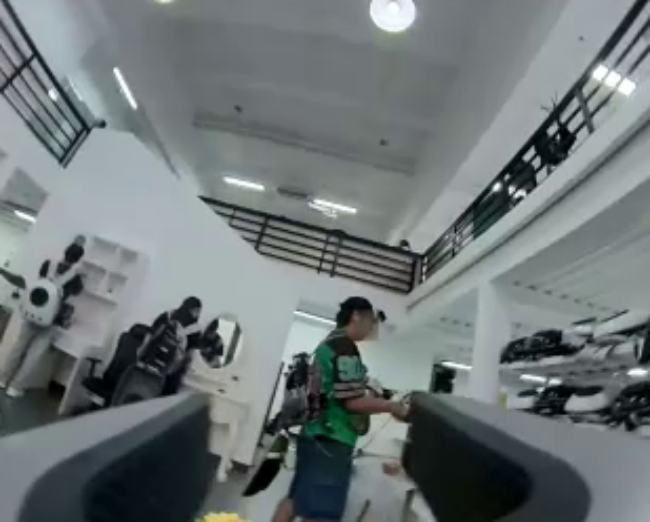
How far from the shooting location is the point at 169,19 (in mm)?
3808

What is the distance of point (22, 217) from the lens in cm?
324.2

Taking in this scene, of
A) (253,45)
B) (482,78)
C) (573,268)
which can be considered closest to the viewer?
(573,268)

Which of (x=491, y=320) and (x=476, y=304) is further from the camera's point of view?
(x=476, y=304)

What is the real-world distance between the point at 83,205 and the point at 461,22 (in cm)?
526.8

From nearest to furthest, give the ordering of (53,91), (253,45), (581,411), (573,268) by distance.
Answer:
(581,411)
(573,268)
(53,91)
(253,45)

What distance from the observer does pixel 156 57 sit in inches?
168.32

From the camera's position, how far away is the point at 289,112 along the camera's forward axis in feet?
17.701

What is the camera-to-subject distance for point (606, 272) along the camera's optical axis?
2474mm

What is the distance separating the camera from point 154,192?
3.360 m

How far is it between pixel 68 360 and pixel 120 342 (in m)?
0.742

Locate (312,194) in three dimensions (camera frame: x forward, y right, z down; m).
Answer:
(6.917, -0.276, -1.480)

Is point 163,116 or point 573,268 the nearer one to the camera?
point 573,268

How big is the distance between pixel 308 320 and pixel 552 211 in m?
3.887

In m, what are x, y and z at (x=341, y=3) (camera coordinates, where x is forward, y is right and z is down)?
(3.455, 0.251, -3.422)

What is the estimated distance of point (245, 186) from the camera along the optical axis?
686.0cm

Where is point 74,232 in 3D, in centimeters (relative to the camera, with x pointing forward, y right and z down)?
(300.6, -284.7, -29.4)

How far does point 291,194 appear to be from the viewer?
681.6cm

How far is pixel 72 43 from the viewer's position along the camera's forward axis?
9.875 feet

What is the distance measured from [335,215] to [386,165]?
156.4cm

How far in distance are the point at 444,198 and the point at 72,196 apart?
5533 millimetres

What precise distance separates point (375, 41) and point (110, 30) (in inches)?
156.66

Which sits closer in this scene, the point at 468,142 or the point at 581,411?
the point at 581,411
